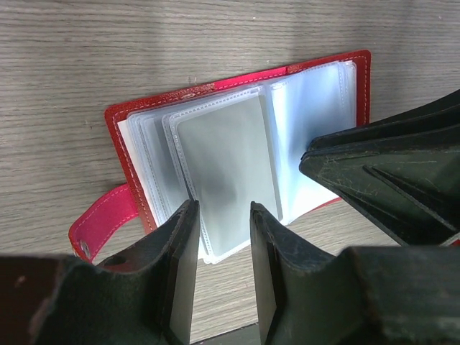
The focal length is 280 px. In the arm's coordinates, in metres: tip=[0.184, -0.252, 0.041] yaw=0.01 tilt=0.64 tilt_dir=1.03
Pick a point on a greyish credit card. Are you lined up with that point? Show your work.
Greyish credit card: at (226, 154)
Spot straight below the gripper: (215, 197)
Offset right in the image ≈ 0.008 m
Offset up in the image ≈ 0.024 m
Image right, in the arm's axes = (cos(yaw), sin(yaw)) = (cos(0.01), sin(0.01)) = (1.000, 0.010)
Image up, in the arm's axes = (-sin(yaw), cos(yaw)) = (-0.010, 1.000)
Move = offset right × image right + offset up × image up = 0.008 × (1.000, 0.010) + 0.024 × (-0.010, 1.000) = (0.008, 0.024) m
Goal = tip + move = (0.184, -0.252) + (0.008, 0.024) = (0.192, -0.228) m
Distance to move = √(0.008² + 0.024²) = 0.025 m
Lined up (within 0.02 m)? 0.025 ≥ 0.02, so no
